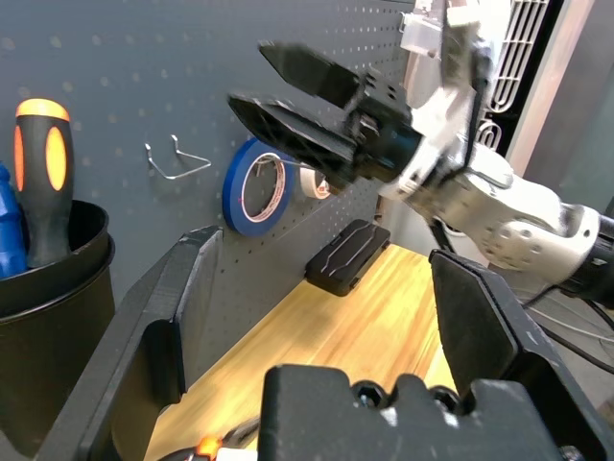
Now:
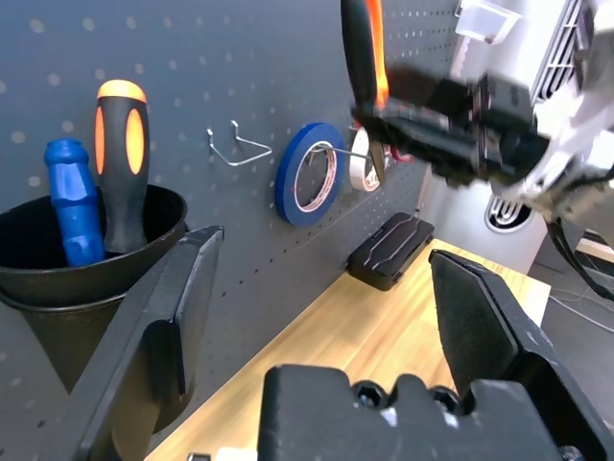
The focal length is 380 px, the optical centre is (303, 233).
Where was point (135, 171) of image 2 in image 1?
[57, 187]
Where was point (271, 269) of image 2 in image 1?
[222, 279]
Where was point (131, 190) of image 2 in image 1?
[54, 206]
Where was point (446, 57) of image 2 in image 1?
[394, 69]
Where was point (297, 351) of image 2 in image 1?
[256, 359]
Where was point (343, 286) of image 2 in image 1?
[302, 294]
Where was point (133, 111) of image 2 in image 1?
[54, 130]
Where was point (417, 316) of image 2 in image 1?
[373, 320]
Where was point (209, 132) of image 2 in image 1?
[147, 146]
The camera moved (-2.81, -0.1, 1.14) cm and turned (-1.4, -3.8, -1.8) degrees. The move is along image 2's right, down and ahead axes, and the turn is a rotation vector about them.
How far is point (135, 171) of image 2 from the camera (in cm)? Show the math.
Match in image 1: (57, 187)
Lens distortion: small
With the camera's turn undone = (57, 187) rotated by (1.4, 3.8, 1.8) degrees = (92, 172)
Shift in x = 92 - 135 = -43 px
Pixels from centre = 92 - 303 = -211 px
Depth = (focal length * move right - pixels from centre * move ahead) / shift = (380 * (-2.81) - (-211) * 1.14) / (-43) = (-1067.8 - (-240.54)) / (-43) = -827.26 / (-43) = 19.2 cm
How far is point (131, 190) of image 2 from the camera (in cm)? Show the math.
Match in image 1: (54, 206)
Lens distortion: small
With the camera's turn undone = (54, 206) rotated by (1.4, 3.8, 1.8) degrees = (89, 191)
Shift in x = 89 - 131 = -42 px
Pixels from centre = 89 - 303 = -214 px
Depth = (focal length * move right - pixels from centre * move ahead) / shift = (380 * (-2.81) - (-214) * 1.14) / (-42) = (-1067.8 - (-243.96)) / (-42) = -823.84 / (-42) = 19.6 cm
